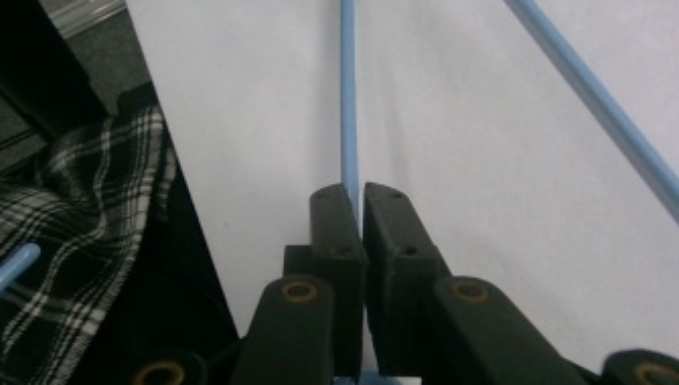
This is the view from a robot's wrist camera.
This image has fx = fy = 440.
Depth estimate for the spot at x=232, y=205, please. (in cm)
That's 14.7 cm.

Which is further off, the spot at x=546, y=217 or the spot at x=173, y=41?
The spot at x=173, y=41 is farther.

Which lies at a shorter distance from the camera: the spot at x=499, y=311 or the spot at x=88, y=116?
The spot at x=499, y=311 is in front.

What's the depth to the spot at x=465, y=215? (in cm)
13.7 cm or so.

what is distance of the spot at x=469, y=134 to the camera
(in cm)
Its depth is about 14.5 cm.

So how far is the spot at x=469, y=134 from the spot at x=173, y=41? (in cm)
Around 11.7 cm, point to point.

